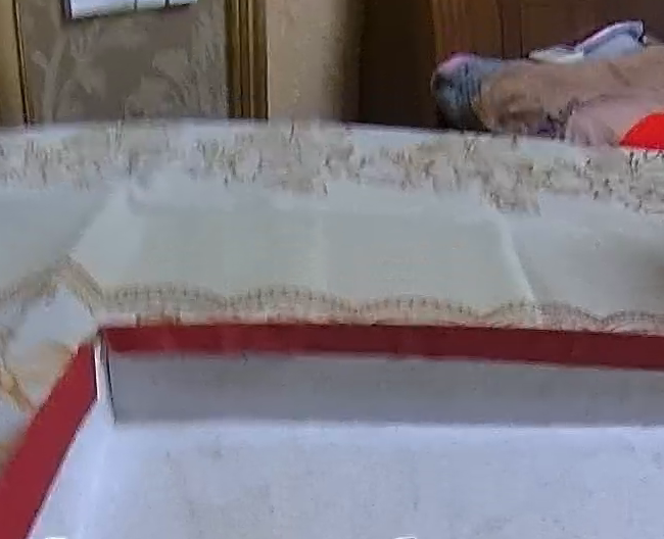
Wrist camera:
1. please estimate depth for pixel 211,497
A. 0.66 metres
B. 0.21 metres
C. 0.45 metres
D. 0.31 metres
B
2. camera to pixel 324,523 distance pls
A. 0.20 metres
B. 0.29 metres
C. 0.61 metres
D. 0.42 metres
A
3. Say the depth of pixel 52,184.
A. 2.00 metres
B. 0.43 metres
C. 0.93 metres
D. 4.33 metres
B
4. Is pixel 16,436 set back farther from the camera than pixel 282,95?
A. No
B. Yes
A
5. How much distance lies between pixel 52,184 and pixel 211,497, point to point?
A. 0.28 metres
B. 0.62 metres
A
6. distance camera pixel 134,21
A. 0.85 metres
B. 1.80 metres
A
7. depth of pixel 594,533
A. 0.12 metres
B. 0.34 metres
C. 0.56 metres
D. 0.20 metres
D
